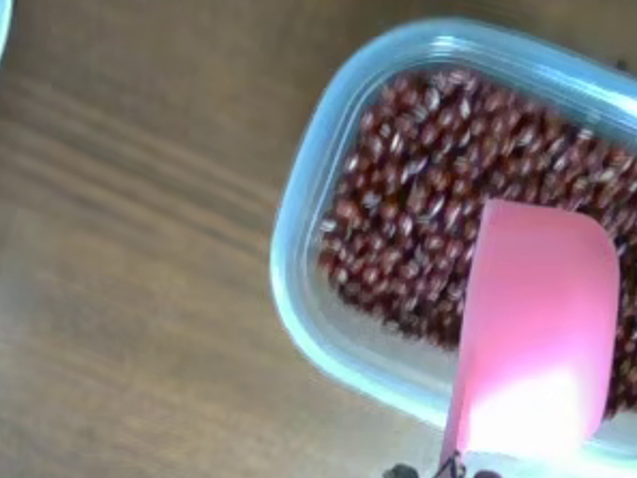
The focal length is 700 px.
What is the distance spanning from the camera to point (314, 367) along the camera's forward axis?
0.971ft

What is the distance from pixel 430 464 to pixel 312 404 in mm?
57

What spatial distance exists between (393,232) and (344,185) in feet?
0.076

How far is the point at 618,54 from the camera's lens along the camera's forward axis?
257 mm

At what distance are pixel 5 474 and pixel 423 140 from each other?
23.5 cm

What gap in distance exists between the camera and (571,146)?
0.223 metres

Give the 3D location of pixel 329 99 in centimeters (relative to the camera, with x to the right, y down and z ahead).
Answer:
(0.4, -4.0, 20.6)

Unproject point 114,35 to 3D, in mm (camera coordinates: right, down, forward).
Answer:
(-77, -79, 291)

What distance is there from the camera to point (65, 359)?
1.029 feet

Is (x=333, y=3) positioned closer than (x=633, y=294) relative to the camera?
No

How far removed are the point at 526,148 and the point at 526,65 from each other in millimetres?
36

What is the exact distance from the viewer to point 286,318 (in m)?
0.216

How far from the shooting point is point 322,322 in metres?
0.221

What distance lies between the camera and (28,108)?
0.300 metres

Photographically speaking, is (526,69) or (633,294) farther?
(633,294)

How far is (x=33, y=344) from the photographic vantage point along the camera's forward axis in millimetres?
315

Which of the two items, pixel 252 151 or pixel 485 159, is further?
pixel 252 151

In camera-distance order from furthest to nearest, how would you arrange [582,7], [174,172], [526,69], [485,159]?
1. [174,172]
2. [582,7]
3. [485,159]
4. [526,69]

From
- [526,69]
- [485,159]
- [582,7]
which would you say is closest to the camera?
[526,69]

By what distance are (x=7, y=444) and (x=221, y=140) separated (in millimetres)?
161

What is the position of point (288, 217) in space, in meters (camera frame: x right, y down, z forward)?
(-0.008, -0.006, 0.213)

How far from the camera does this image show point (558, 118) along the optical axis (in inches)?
8.76

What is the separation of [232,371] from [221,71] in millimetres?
122
